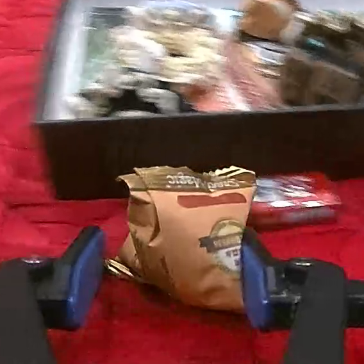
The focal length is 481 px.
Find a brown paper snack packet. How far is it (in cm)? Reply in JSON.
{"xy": [192, 237], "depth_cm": 13.5}
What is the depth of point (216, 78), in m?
0.285
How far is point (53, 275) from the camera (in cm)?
10.9
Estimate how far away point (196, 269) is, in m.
0.135
